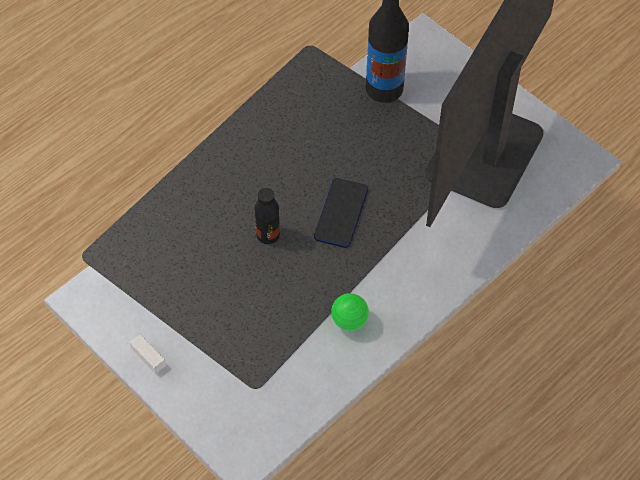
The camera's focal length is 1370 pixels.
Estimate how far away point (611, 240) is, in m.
3.358
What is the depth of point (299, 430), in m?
2.335
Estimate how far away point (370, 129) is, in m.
2.677
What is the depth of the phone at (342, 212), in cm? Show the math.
Real span ≈ 6.8 cm
Edge pixels: (324, 207), (358, 218)
Span in the image = √((358 − 324)² + (218 − 207)²) = 36 px
Depth = focal length × real span ÷ span in the image = 1370 × 6.8 ÷ 36 = 258.8 cm
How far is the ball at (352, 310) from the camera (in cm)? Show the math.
Real span ≈ 6.5 cm
Edge pixels: (333, 320), (366, 303)
Span in the image = √((366 − 333)² + (320 − 303)²) = 37 px
Depth = focal length × real span ÷ span in the image = 1370 × 6.5 ÷ 37 = 240.7 cm
